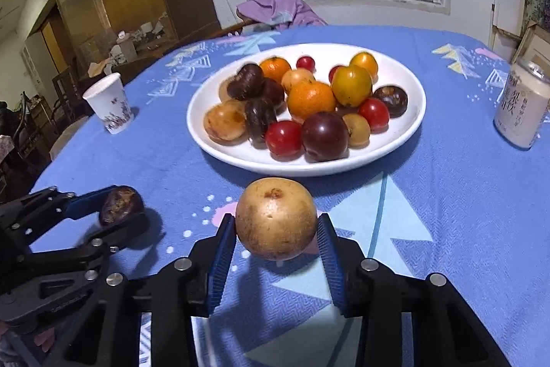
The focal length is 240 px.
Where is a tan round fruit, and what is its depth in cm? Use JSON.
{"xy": [276, 219], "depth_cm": 10.8}
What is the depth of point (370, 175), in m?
0.187
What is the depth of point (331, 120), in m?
0.170
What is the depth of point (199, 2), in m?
1.108
